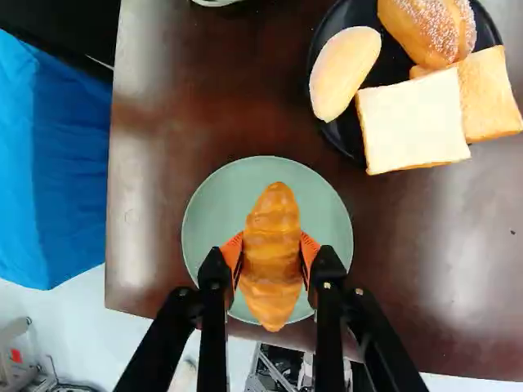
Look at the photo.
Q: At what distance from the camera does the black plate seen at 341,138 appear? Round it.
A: 0.28 meters
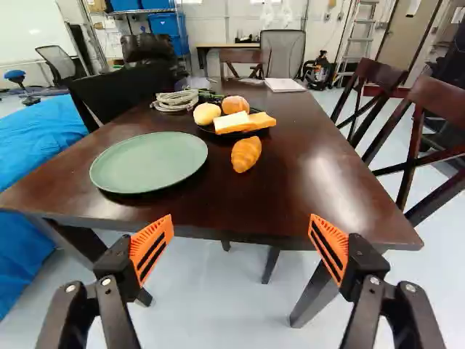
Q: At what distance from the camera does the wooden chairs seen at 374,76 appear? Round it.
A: 0.77 meters
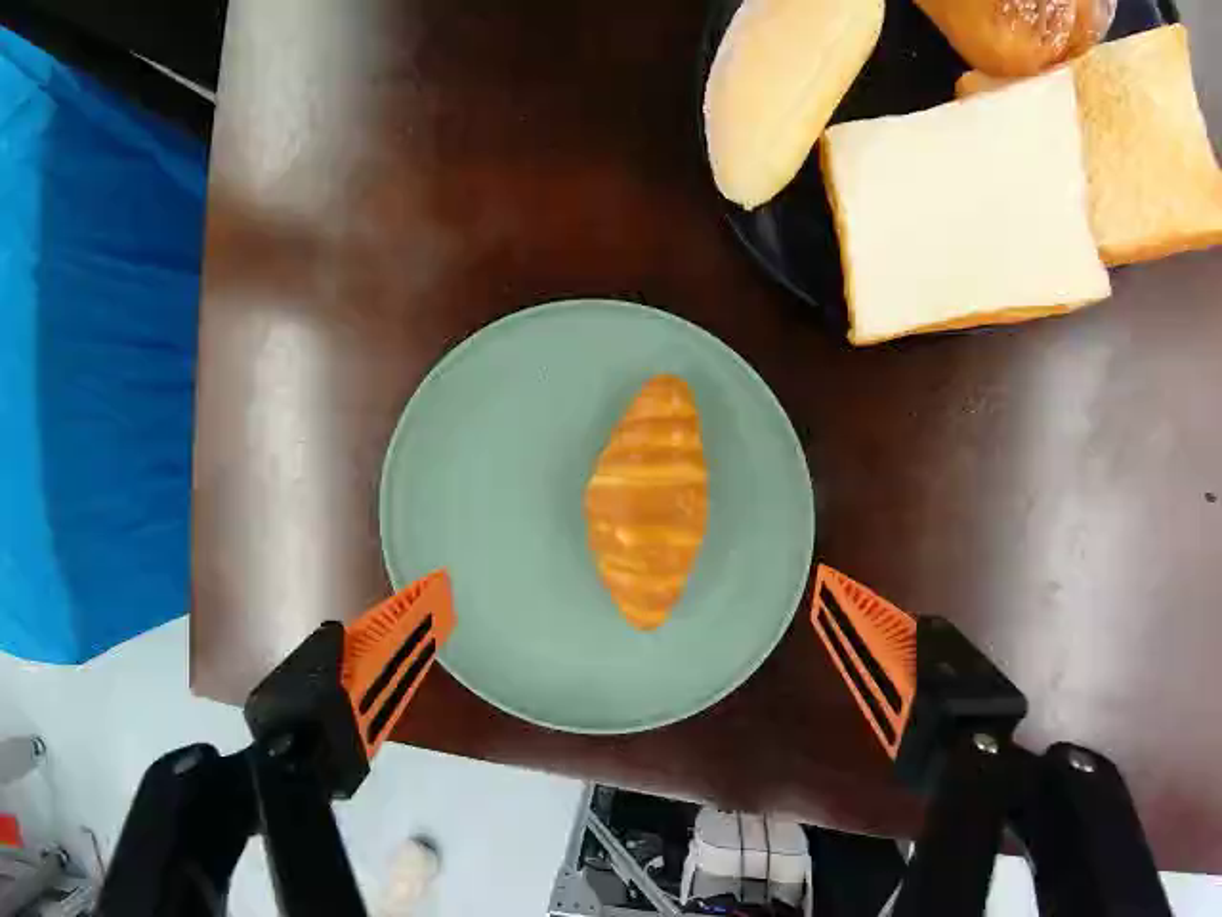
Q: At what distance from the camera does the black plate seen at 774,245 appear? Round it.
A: 0.25 meters
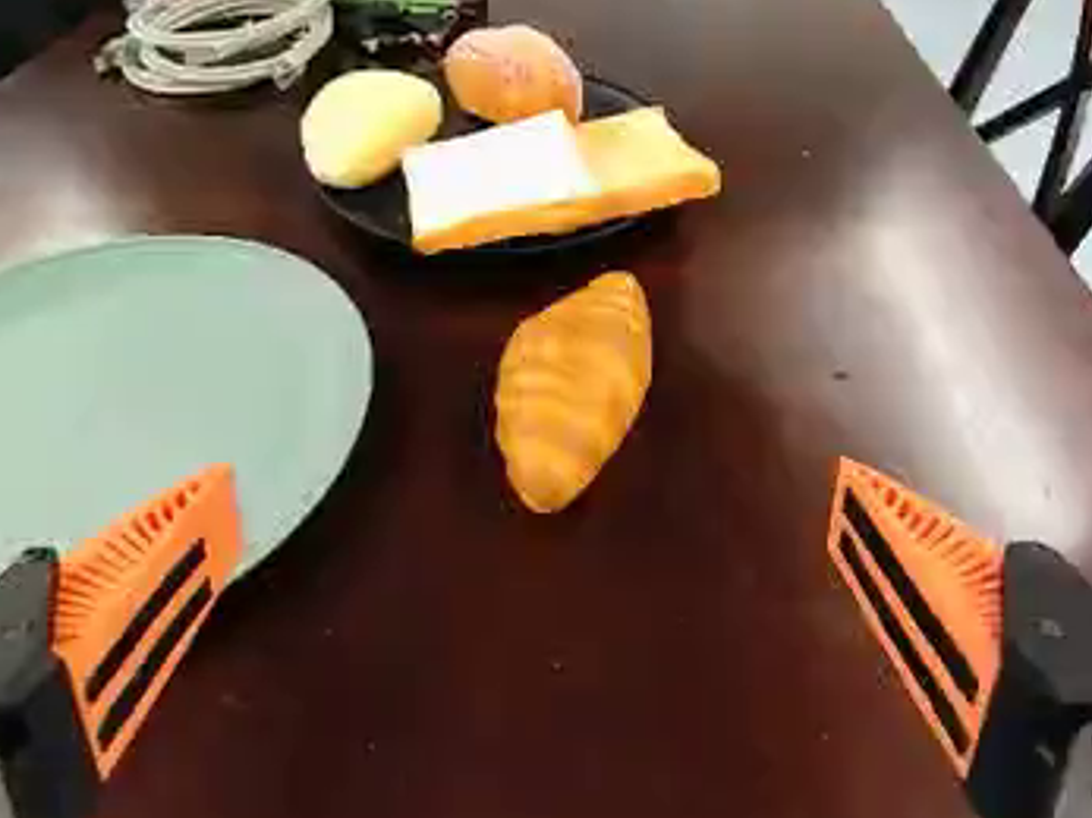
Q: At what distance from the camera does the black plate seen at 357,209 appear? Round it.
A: 0.47 meters
